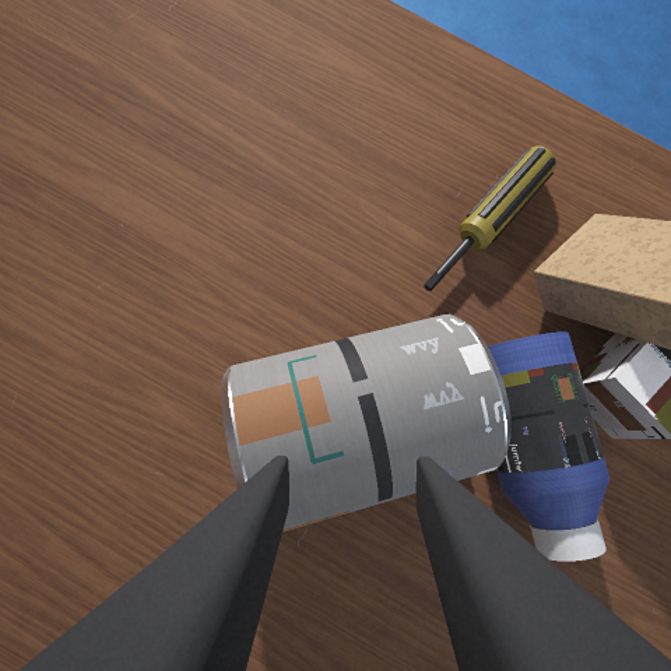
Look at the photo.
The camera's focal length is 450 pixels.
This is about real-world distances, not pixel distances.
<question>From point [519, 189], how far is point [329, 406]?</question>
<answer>17.7cm.</answer>
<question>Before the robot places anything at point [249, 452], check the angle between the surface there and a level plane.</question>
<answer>3°.</answer>
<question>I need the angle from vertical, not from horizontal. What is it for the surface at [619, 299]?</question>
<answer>1°.</answer>
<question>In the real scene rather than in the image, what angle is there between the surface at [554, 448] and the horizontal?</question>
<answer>18°.</answer>
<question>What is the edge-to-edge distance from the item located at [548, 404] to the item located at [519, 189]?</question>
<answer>4.1cm.</answer>
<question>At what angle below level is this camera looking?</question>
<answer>77°.</answer>
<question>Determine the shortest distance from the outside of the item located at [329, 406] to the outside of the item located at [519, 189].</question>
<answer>2.7cm.</answer>
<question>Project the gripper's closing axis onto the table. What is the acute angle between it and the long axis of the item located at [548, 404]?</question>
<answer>80°.</answer>
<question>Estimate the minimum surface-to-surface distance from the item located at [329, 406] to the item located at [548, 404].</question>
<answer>0.7cm.</answer>
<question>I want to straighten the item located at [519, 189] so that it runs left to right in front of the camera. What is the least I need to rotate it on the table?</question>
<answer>48°.</answer>
